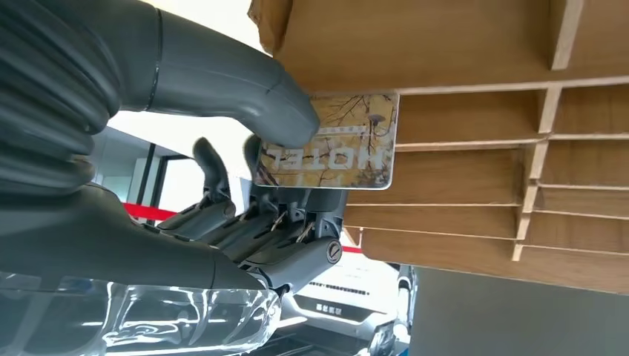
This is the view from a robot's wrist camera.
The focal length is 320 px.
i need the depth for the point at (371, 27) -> It's about 4.9 in away.
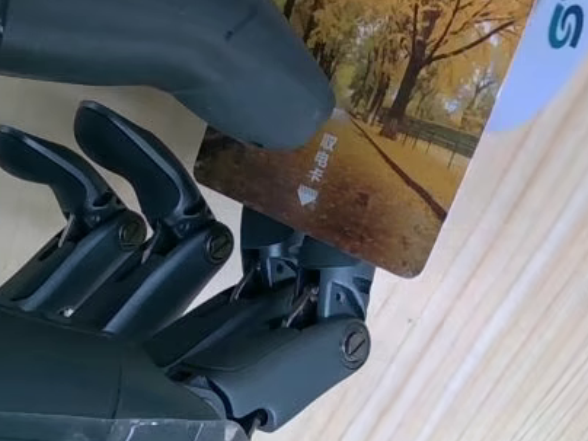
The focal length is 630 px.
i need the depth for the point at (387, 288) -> It's about 7.0 in away.
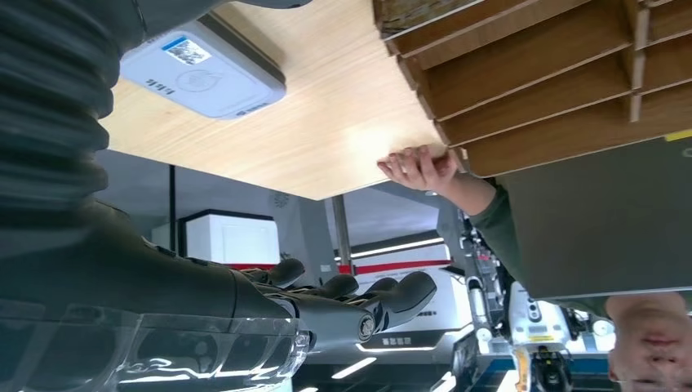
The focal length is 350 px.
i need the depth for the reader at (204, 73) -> It's about 10.6 in away.
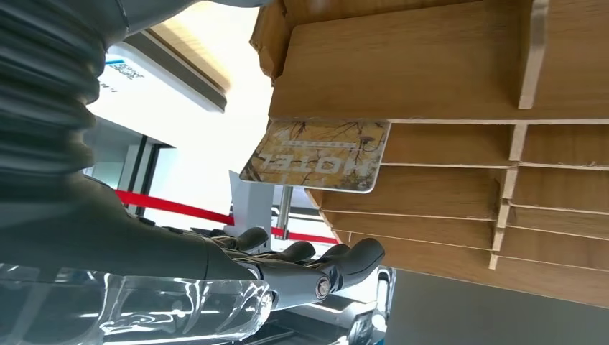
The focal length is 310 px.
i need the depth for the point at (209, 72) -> It's about 10.8 in away.
